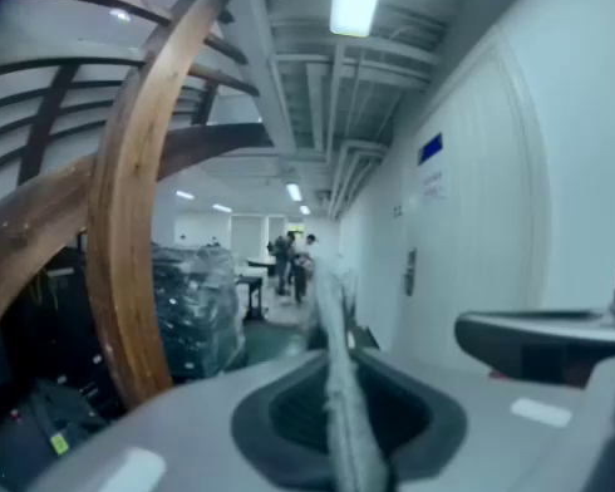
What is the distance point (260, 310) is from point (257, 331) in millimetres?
641

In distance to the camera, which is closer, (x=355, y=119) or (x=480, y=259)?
(x=480, y=259)

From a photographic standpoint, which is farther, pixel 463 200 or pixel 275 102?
pixel 275 102

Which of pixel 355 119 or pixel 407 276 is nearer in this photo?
pixel 407 276

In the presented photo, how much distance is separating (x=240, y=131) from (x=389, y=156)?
1435mm

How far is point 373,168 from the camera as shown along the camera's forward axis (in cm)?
248.0

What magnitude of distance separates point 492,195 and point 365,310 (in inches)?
87.89

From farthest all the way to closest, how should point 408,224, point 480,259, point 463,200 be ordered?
1. point 408,224
2. point 463,200
3. point 480,259

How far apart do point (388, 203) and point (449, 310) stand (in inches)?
50.83

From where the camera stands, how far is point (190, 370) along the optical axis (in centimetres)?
93.8

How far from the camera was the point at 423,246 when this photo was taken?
1037mm

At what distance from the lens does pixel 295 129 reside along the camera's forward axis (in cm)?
224.1

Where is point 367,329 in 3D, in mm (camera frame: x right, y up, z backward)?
(767, -1113, -2275)

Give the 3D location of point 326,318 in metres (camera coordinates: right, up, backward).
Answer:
(0.011, -0.045, -0.113)

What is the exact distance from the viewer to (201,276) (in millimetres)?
998

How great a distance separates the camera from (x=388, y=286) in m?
1.622

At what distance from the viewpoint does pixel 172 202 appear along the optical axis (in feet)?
7.380

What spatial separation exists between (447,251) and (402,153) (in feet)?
3.484

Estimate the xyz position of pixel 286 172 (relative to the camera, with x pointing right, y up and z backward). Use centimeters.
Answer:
(-41.6, 140.1, -354.5)

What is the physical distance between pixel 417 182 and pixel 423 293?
0.757 m

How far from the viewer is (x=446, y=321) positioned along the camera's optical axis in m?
0.738

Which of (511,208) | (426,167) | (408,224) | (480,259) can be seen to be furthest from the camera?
(408,224)

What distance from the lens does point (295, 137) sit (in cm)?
231.6
